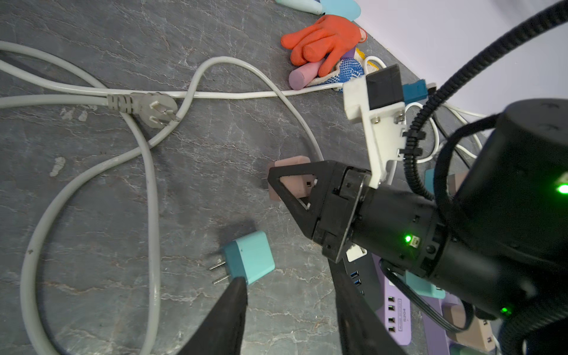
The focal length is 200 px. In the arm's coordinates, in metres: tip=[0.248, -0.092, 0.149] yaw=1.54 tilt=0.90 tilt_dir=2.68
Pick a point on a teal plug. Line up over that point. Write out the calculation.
Teal plug: pixel (249, 258)
Where the gripper would land: (224, 266)
Offset right in the image ≈ 0.018 m
Offset up in the image ≈ 0.009 m
Image right, in the arm's axes = (cos(yaw), sin(yaw)) = (cos(1.54), sin(1.54)) = (0.031, 1.000)
Image up, in the arm's axes = (-sin(yaw), cos(yaw)) = (-1.000, 0.031)
Move = offset right × image right + offset up × image up = 0.018 × (0.031, 1.000) + 0.009 × (-1.000, 0.031) = (-0.008, 0.018) m
Target = tip + move = (0.248, -0.092) + (-0.008, 0.018) = (0.240, -0.074) m
Length of the move = √((-0.008)² + 0.018²) = 0.01970 m
Lined up before the move (within 0.02 m)? 0.01970 < 0.02, so yes
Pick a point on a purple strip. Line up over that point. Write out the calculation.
Purple strip: pixel (397, 310)
Where the gripper would land: (224, 266)
Offset right in the image ≈ 0.217 m
Offset up in the image ≈ -0.056 m
Image right, in the arm's axes = (cos(yaw), sin(yaw)) = (cos(1.54), sin(1.54)) = (0.031, 1.000)
Image up, in the arm's axes = (-sin(yaw), cos(yaw)) = (-1.000, 0.031)
Move = offset right × image right + offset up × image up = 0.217 × (0.031, 1.000) + (-0.056) × (-1.000, 0.031) = (0.063, 0.215) m
Target = tip + move = (0.248, -0.092) + (0.063, 0.215) = (0.311, 0.123) m
Length of the move = √(0.063² + 0.215²) = 0.224 m
Lined up before the move (within 0.02 m)? 0.224 ≥ 0.02, so no
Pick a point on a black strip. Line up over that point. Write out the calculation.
Black strip: pixel (359, 276)
Where the gripper would land: (224, 266)
Offset right in the image ≈ 0.158 m
Offset up in the image ≈ -0.015 m
Image right, in the arm's axes = (cos(yaw), sin(yaw)) = (cos(1.54), sin(1.54)) = (0.031, 1.000)
Image up, in the arm's axes = (-sin(yaw), cos(yaw)) = (-1.000, 0.031)
Move = offset right × image right + offset up × image up = 0.158 × (0.031, 1.000) + (-0.015) × (-1.000, 0.031) = (0.020, 0.158) m
Target = tip + move = (0.248, -0.092) + (0.020, 0.158) = (0.268, 0.066) m
Length of the move = √(0.020² + 0.158²) = 0.159 m
Lined up before the move (within 0.02 m)? 0.159 ≥ 0.02, so no
